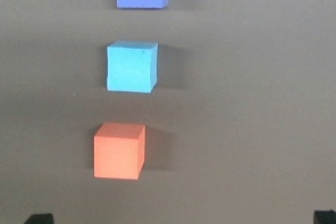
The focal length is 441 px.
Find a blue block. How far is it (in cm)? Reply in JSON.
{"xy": [129, 68], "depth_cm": 58.4}
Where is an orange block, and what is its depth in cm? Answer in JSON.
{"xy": [118, 149], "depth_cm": 61.1}
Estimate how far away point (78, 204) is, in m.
0.690
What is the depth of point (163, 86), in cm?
64.9
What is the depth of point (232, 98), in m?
0.648
